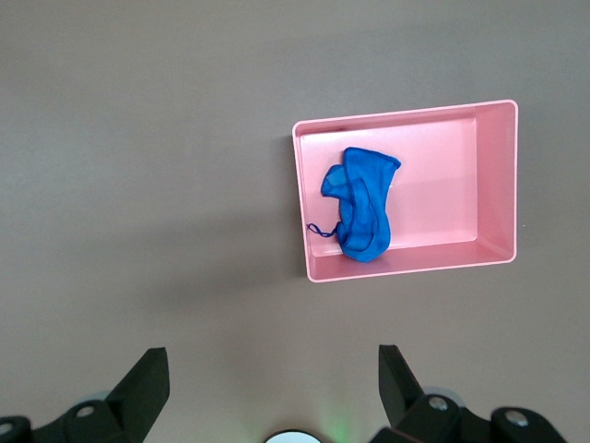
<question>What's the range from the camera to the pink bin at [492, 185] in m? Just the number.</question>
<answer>0.572</answer>
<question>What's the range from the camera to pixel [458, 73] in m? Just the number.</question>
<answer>0.581</answer>
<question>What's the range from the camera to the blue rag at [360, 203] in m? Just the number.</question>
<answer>0.591</answer>
